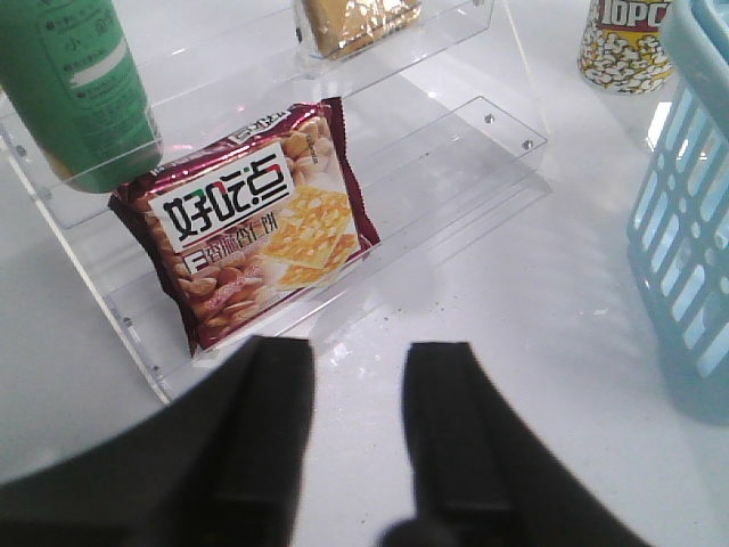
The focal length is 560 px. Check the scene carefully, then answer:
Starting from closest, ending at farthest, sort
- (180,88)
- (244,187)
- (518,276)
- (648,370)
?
(244,187)
(648,370)
(518,276)
(180,88)

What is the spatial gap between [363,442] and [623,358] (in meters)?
0.180

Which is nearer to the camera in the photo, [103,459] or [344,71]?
[103,459]

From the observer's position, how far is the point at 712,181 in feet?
0.970

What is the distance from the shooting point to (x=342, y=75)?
38.4 cm

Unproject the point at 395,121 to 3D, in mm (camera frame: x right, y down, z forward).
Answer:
(29, -120, 530)

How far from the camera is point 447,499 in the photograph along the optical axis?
0.228ft

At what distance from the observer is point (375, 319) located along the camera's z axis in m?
0.392

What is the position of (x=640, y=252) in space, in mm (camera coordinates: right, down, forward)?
(195, 3, 398)

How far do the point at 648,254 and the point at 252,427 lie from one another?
367 millimetres

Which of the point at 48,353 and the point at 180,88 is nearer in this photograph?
the point at 48,353

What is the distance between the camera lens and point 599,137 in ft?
1.668

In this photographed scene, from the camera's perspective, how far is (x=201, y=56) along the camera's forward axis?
59.7 cm

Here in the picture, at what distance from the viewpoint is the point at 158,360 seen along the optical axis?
37.3 cm

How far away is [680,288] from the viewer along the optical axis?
13.58 inches

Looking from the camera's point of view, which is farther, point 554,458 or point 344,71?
point 344,71

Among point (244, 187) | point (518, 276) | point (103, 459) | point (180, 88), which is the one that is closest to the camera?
point (103, 459)

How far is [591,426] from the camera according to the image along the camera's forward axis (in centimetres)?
34.3

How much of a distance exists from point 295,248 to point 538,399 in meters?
0.181

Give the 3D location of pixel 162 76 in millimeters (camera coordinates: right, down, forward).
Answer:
(-206, -173, 570)

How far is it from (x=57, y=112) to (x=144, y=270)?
0.161m

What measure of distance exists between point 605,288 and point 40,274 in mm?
417

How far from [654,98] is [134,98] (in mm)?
469
